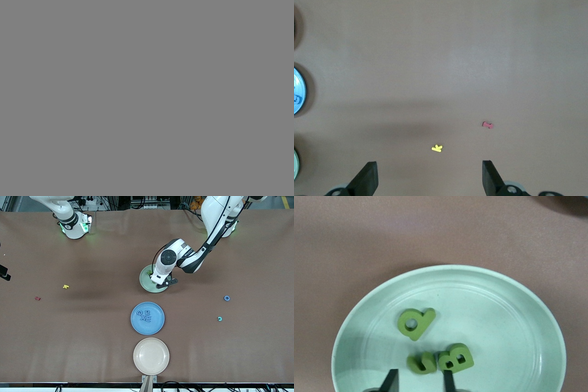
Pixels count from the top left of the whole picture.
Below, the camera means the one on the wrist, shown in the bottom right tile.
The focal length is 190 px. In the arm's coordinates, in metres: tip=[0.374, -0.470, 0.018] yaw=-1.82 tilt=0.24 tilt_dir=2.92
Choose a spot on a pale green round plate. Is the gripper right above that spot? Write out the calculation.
Pale green round plate: pixel (519, 316)
Where the gripper would land: (421, 375)
Error right in the picture ≈ 0.083 m
Error up in the picture ≈ 0.057 m
Picture right, in the arm's axes = (cos(yaw), sin(yaw)) = (cos(-1.82), sin(-1.82)) = (-0.247, -0.969)
Picture up, in the arm's axes = (-sin(yaw), cos(yaw)) = (0.969, -0.247)
Move = error right × picture right + error up × picture up = 0.083 × (-0.247, -0.969) + 0.057 × (0.969, -0.247) = (0.035, -0.095) m
Target = tip + move = (0.374, -0.470) + (0.035, -0.095) = (0.409, -0.565) m
Length of the move = √(0.035² + (-0.095)²) = 0.101 m
Lined up (within 0.02 m)? 0.101 ≥ 0.02, so no
